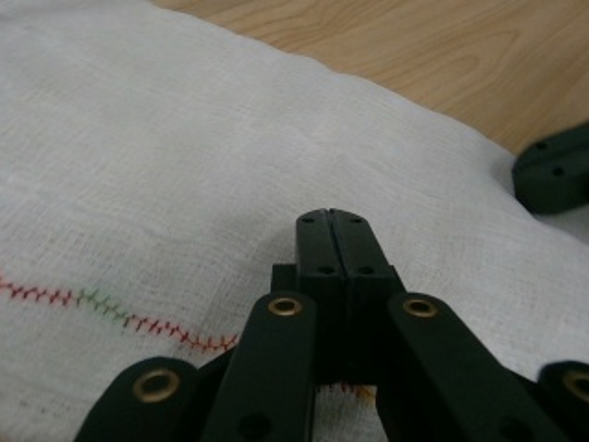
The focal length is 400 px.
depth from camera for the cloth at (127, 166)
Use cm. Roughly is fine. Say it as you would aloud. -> twelve centimetres
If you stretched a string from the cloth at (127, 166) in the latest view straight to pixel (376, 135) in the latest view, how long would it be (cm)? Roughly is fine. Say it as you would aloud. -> nine centimetres
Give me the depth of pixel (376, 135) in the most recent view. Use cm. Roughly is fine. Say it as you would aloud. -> fifteen centimetres
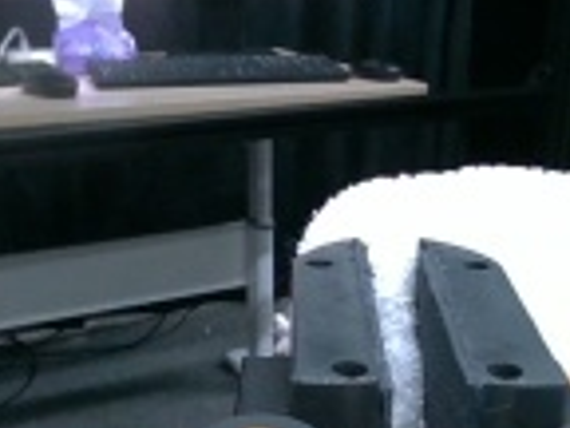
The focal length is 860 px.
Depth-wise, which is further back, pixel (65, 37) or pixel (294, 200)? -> pixel (294, 200)
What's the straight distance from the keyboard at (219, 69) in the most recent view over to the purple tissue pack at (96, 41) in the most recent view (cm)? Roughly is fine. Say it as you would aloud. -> twenty-two centimetres
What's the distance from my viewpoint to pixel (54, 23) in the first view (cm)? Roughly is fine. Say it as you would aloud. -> fifteen centimetres
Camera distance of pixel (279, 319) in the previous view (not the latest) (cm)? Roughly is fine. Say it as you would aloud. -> seven centimetres
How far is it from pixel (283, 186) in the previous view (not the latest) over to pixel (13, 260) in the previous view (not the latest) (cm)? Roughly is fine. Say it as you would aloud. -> seven centimetres
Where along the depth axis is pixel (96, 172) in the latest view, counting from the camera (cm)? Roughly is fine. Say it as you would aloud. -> two hundred seven centimetres
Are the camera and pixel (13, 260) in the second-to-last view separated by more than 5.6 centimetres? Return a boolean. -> true
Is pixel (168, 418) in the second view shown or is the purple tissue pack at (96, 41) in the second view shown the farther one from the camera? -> pixel (168, 418) in the second view shown
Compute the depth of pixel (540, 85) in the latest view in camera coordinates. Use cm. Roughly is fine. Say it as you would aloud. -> one hundred forty-six centimetres
